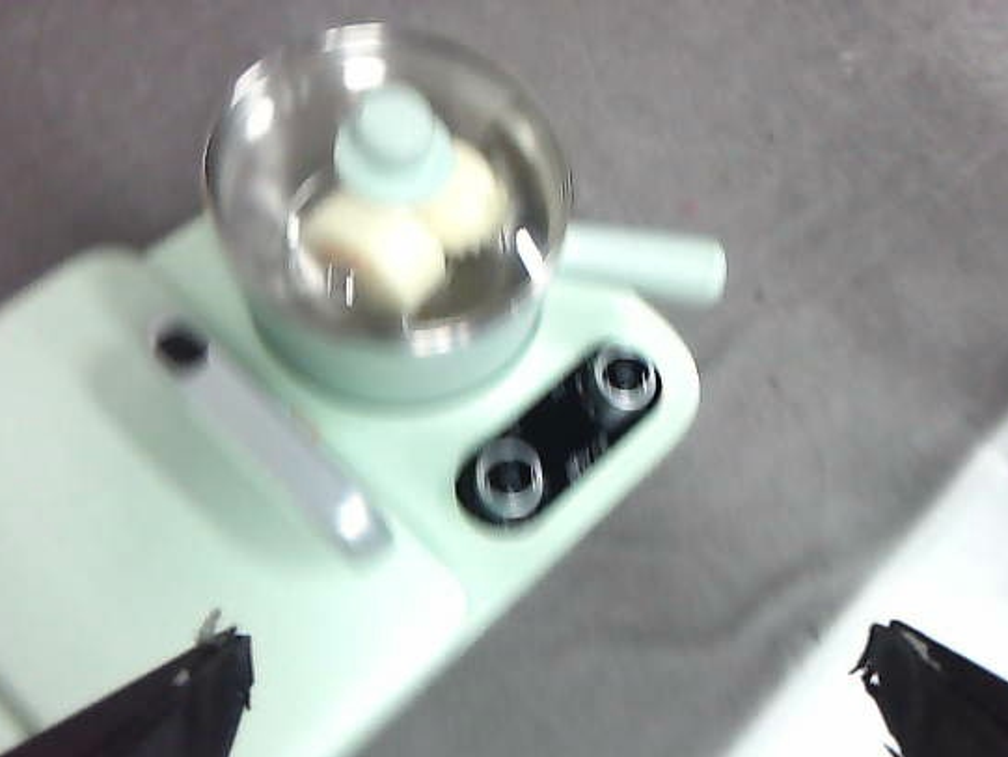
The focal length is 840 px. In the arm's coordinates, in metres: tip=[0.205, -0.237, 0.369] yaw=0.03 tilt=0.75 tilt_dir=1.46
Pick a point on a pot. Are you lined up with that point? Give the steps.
Pot: pixel (271, 163)
Going straight down, the gripper lands at: (478, 755)
Gap right in the picture ~ -0.108 m
Gap up in the picture ~ 0.246 m
Picture right, in the arm's axes = (cos(yaw), sin(yaw)) = (cos(0.03), sin(0.03)) = (1.000, 0.030)
Picture up, in the arm's axes = (-sin(yaw), cos(yaw)) = (-0.030, 1.000)
Move = gap right * picture right + gap up * picture up = -0.108 * (1.000, 0.030) + 0.246 * (-0.030, 1.000) = (-0.115, 0.243) m
Goal = tip + move = (0.205, -0.237) + (-0.115, 0.243) = (0.090, 0.006) m
Length of the move = sqrt((-0.115)**2 + 0.243**2) = 0.269 m
Lined up (within 0.02 m)? 0.269 >= 0.02, so no
